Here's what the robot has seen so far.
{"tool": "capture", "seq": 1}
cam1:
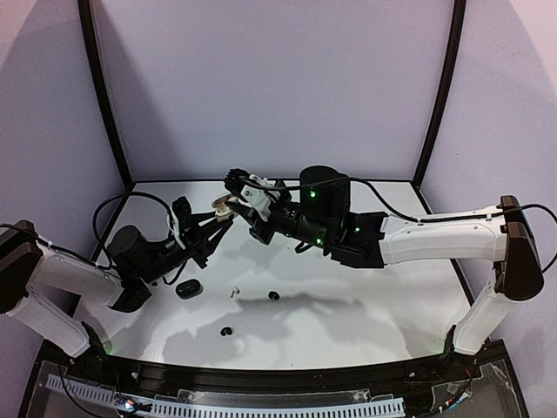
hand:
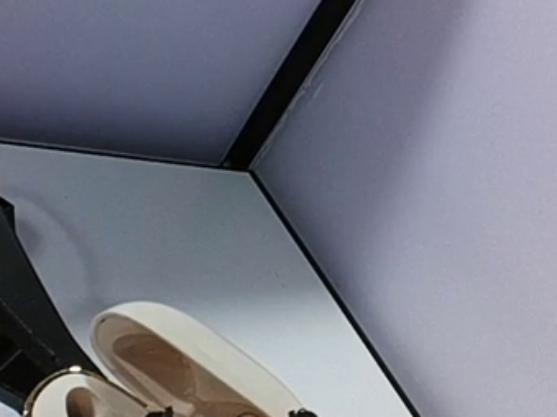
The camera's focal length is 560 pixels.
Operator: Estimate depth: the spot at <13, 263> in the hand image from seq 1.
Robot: 133 mm
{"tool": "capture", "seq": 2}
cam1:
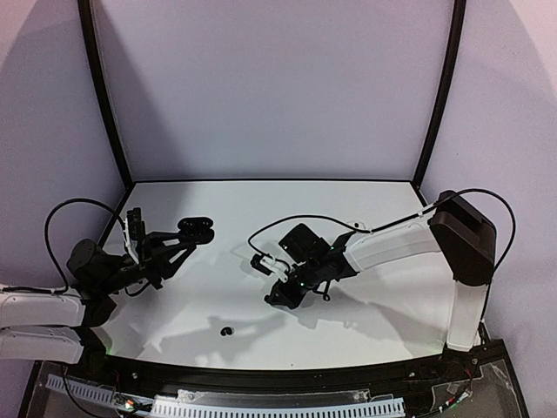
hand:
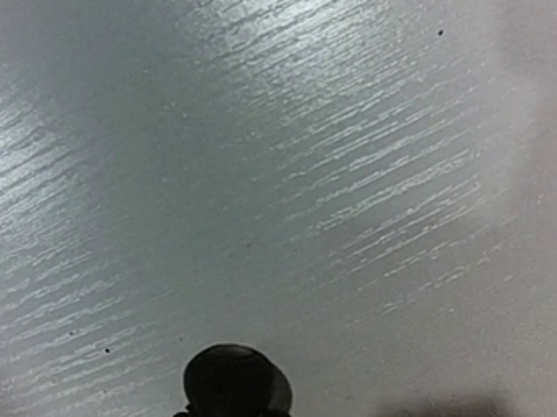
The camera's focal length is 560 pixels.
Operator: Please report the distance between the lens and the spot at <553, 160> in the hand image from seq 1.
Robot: 541 mm
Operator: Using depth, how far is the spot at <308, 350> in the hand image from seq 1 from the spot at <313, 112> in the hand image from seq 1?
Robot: 355 mm
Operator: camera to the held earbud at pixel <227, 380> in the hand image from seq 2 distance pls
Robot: 95 mm
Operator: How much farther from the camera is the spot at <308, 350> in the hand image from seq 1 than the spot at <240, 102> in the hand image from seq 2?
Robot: 500 mm
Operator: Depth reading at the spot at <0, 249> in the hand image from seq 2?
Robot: 115 mm
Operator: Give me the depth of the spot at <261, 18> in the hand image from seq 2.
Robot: 108 mm
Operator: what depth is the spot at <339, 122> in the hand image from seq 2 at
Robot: 105 mm
